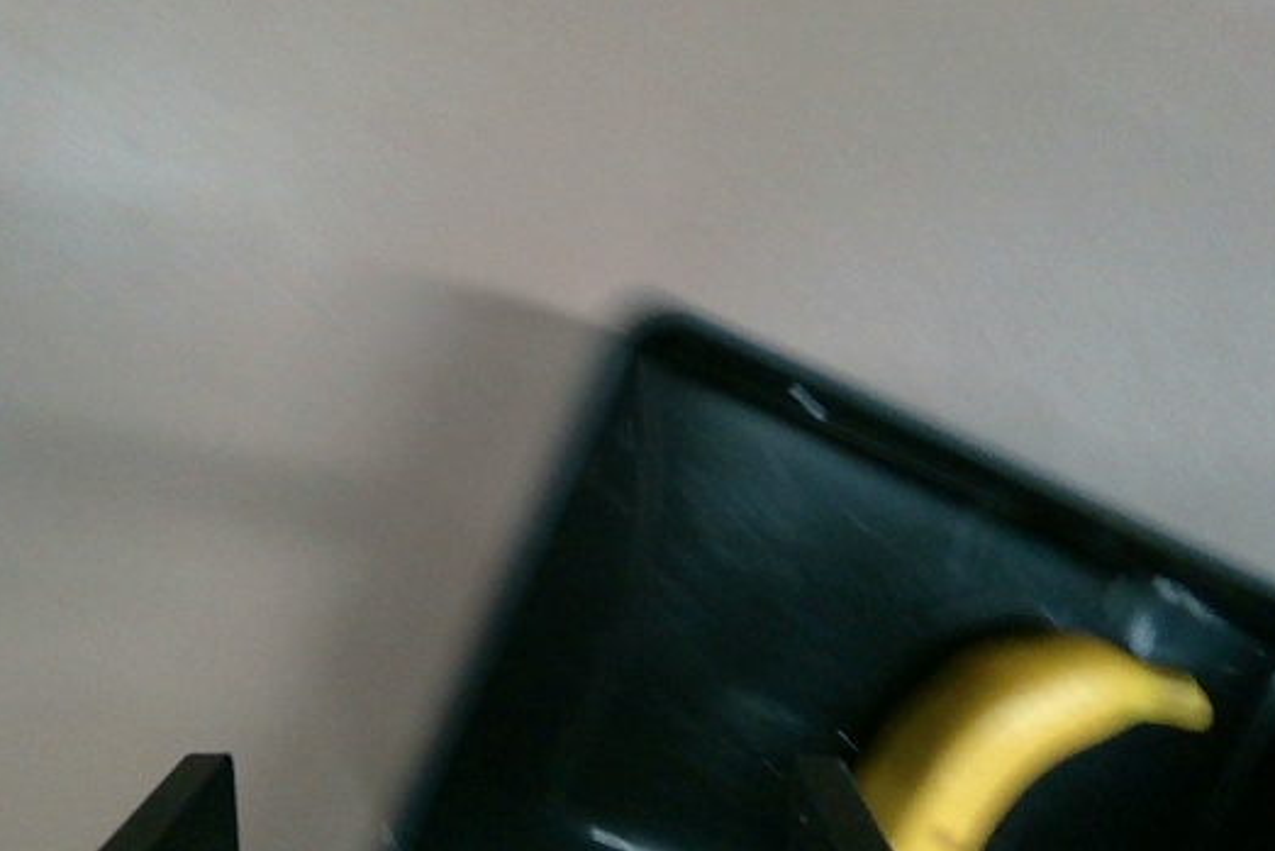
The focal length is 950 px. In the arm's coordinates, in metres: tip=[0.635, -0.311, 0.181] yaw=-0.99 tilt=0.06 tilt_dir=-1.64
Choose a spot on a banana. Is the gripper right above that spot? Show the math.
Banana: pixel (993, 732)
Spot straight below the gripper: (522, 560)
Error right in the picture ≈ 0.162 m
Error up in the picture ≈ -0.057 m
Picture right, in the arm's axes = (cos(yaw), sin(yaw)) = (cos(-0.99), sin(-0.99)) = (0.549, -0.836)
Picture up, in the arm's axes = (-sin(yaw), cos(yaw)) = (0.836, 0.549)
Move = error right × picture right + error up × picture up = 0.162 × (0.549, -0.836) + (-0.057) × (0.836, 0.549) = (0.041, -0.167) m
New position = tip + move = (0.635, -0.311) + (0.041, -0.167) = (0.676, -0.478) m
Length of the move = √(0.041² + (-0.167)²) = 0.172 m
Lined up (within 0.02 m)? 0.172 ≥ 0.02, so no
